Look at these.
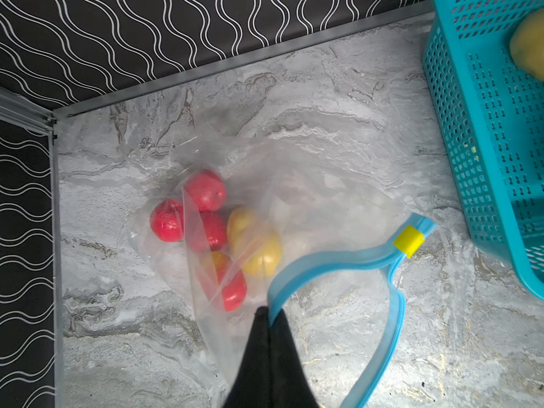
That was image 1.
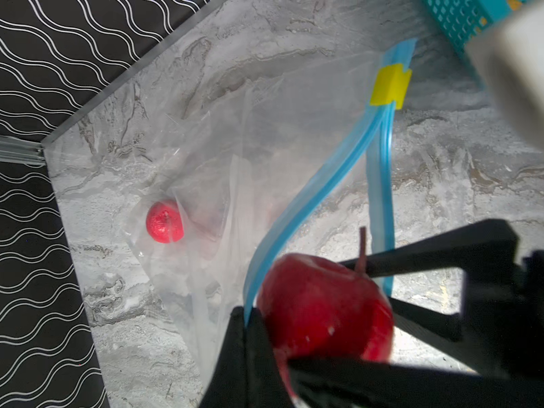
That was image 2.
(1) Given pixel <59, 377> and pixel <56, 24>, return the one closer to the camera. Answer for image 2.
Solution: pixel <56, 24>
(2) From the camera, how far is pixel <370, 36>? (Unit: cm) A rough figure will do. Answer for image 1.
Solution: 36 cm
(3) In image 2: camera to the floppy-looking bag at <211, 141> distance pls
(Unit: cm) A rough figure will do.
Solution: 34 cm
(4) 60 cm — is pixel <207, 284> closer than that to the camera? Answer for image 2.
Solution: yes
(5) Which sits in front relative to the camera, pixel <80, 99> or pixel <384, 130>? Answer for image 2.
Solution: pixel <384, 130>
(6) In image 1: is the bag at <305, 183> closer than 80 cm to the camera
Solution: yes
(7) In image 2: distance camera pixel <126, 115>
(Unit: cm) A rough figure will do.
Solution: 38 cm
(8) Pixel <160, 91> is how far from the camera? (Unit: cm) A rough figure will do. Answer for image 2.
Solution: 36 cm
